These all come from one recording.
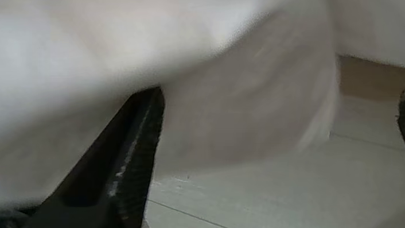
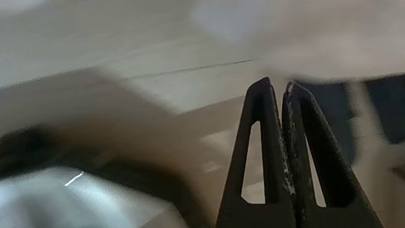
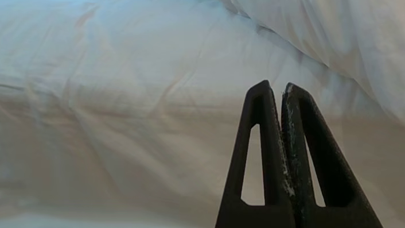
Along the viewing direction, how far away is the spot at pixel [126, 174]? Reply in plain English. About 17.5 inches from the camera.
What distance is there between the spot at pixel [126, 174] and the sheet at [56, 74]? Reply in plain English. Around 5.2 inches.
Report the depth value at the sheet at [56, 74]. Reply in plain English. I'd say 16.4 inches.
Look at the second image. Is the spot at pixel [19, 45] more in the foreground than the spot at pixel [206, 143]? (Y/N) Y
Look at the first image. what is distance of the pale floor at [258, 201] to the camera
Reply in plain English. 24.9 inches, roughly.
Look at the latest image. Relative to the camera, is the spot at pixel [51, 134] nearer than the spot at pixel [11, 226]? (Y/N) Y
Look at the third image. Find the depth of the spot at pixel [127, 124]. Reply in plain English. It's 16.0 inches away.
